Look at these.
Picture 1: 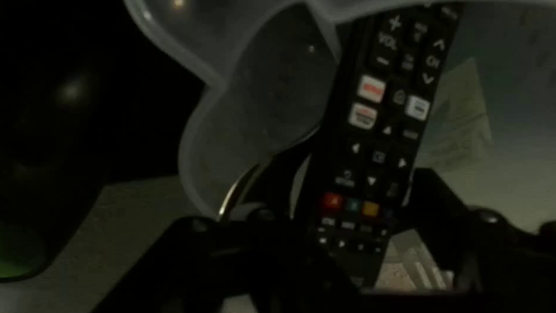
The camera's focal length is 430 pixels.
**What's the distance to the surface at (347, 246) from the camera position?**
about 15.6 cm

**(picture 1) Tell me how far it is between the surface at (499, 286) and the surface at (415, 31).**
about 9.2 cm

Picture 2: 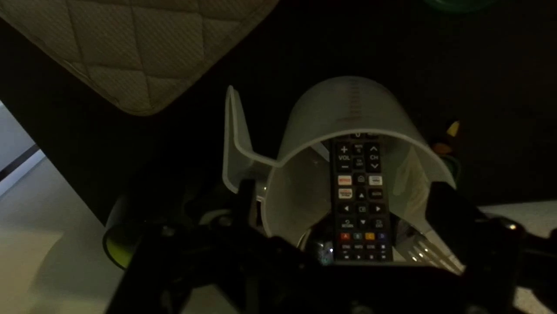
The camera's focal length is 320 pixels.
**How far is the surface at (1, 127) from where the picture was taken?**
about 53.9 cm

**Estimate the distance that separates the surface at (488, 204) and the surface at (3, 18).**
about 48.5 cm

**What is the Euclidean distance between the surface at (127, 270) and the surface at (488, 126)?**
about 31.5 cm

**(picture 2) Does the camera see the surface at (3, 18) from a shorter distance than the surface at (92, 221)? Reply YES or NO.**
YES

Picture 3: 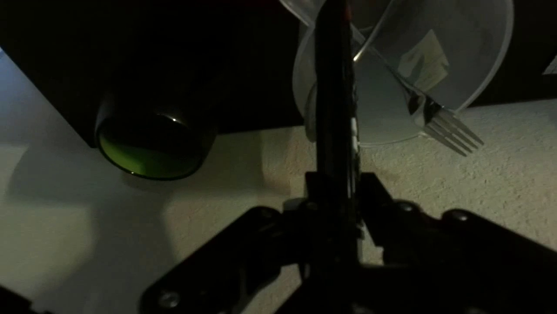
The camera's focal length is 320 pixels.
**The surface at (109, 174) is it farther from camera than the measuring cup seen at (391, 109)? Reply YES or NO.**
YES

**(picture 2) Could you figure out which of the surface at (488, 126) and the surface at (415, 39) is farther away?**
the surface at (488, 126)

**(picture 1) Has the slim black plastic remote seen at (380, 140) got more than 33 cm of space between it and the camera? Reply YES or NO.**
NO

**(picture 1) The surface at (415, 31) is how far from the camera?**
about 15.0 cm

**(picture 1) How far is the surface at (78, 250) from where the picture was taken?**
about 29.7 cm

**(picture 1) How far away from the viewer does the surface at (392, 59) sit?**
about 14.9 cm

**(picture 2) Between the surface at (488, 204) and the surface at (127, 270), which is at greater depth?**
the surface at (488, 204)

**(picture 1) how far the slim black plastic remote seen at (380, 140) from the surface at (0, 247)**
about 18.1 cm

